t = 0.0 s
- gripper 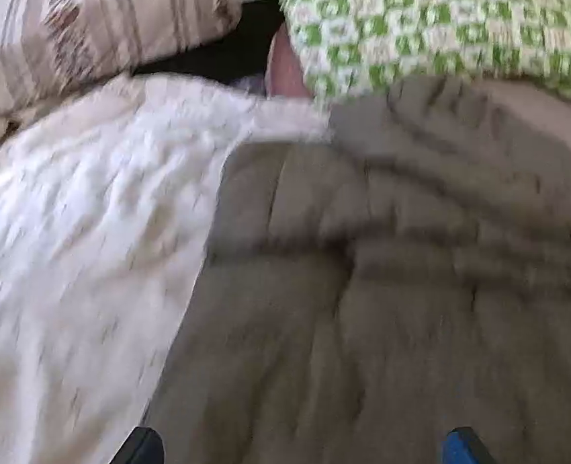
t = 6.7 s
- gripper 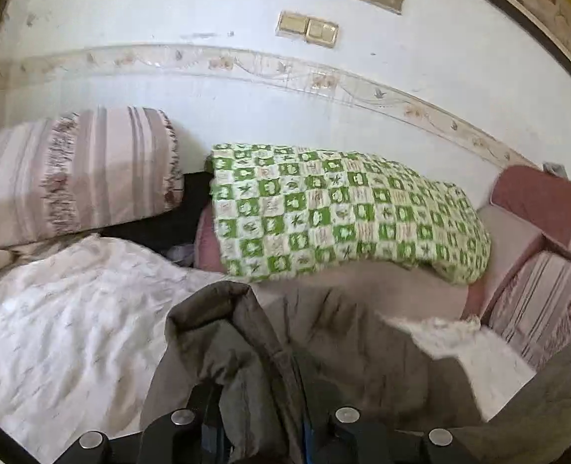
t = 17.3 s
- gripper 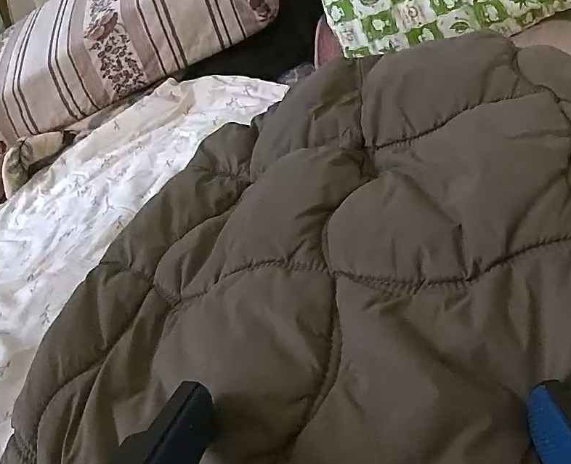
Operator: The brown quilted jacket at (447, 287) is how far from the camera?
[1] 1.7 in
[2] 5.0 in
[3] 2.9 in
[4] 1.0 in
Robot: 2
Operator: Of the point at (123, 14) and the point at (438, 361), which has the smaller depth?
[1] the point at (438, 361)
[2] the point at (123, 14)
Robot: 1
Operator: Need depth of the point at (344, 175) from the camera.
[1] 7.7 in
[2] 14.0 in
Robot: 1
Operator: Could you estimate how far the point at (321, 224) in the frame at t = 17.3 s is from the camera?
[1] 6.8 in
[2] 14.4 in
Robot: 1
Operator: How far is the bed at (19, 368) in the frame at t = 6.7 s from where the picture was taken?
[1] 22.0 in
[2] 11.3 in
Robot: 2
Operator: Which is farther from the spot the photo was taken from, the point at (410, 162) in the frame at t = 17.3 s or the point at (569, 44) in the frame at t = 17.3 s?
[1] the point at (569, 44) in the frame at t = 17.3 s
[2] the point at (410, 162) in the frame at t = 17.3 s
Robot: 1
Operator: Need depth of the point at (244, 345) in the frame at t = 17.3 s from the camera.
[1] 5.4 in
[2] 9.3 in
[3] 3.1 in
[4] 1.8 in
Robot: 1
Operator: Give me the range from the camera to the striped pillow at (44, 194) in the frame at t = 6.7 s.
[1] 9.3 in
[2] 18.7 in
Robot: 2
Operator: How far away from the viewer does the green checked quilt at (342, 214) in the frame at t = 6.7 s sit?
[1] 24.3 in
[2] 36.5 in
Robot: 1
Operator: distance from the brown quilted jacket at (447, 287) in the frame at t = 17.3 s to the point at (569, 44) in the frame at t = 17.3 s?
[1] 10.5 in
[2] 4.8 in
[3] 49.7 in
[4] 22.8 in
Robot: 4
